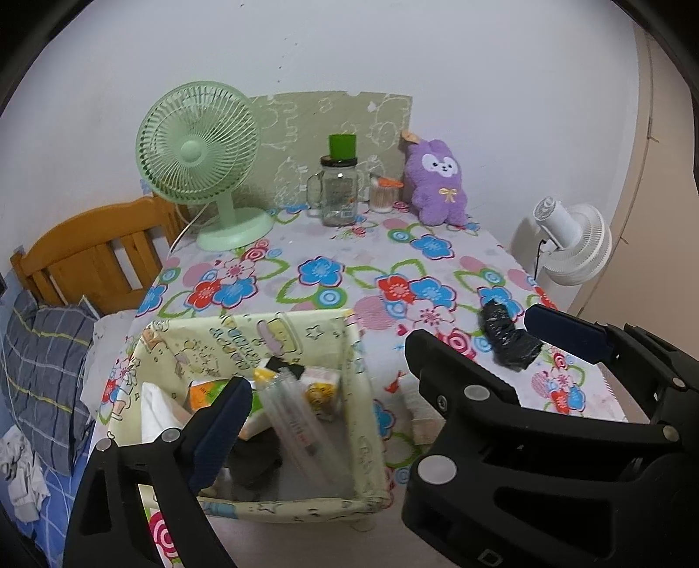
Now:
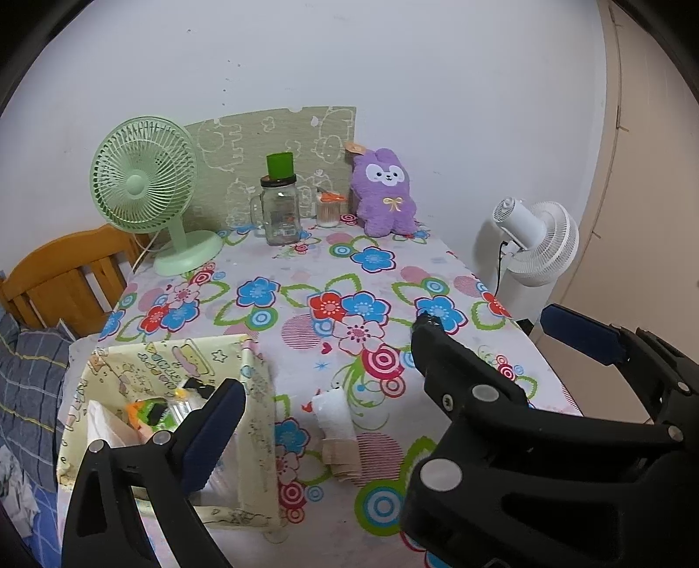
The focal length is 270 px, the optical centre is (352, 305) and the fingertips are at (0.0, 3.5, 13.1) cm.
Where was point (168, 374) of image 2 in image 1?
[244, 352]
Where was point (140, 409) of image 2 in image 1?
[209, 392]
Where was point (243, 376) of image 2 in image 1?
[359, 352]
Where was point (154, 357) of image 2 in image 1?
[231, 332]
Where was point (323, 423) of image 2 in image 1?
[411, 404]
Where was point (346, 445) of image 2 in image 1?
[437, 425]
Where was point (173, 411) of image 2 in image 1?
[260, 394]
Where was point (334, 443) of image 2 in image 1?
[426, 423]
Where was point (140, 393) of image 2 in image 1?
[198, 373]
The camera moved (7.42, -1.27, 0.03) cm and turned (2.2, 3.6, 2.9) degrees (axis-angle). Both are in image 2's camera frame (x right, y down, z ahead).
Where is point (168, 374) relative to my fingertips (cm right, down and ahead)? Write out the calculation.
Match in image 1: (244, 352)
Lens distortion: too large to triangulate
Estimated depth ≈ 21.4 cm
Right of the camera ≈ -18.1 cm
Down from the camera ≈ 6.8 cm
Offset = (right, down, depth) − fingertips = (-18.1, 6.8, 21.4) − (0.0, 3.5, 13.1) = (-18.1, 3.3, 8.3) cm
Is that point where the fingertips would close? no
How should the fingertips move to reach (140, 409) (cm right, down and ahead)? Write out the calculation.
Match in image 1: (209, 392)
Lens distortion: too large to triangulate
Estimated depth ≈ 18.2 cm
Right of the camera ≈ -20.0 cm
Down from the camera ≈ 9.8 cm
Offset = (right, down, depth) − fingertips = (-20.0, 9.8, 18.2) − (0.0, 3.5, 13.1) = (-20.0, 6.3, 5.1) cm
Is that point where the fingertips would close? no
